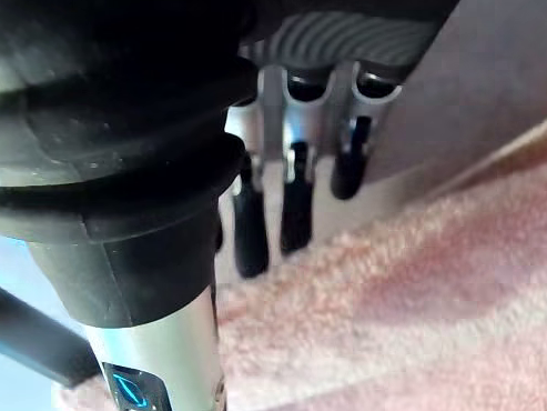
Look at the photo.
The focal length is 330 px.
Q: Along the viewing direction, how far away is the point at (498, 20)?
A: about 5.2 inches
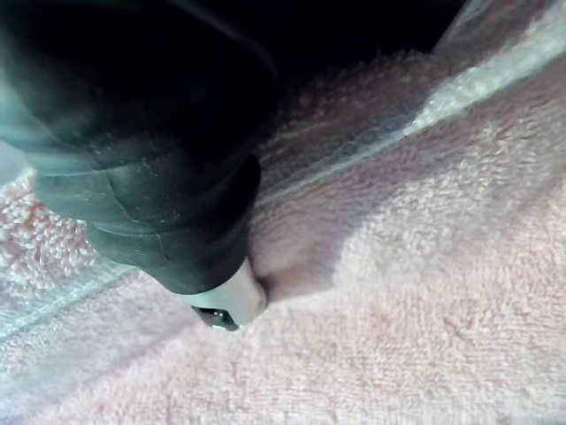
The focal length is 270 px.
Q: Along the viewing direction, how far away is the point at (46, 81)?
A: about 1.5 inches
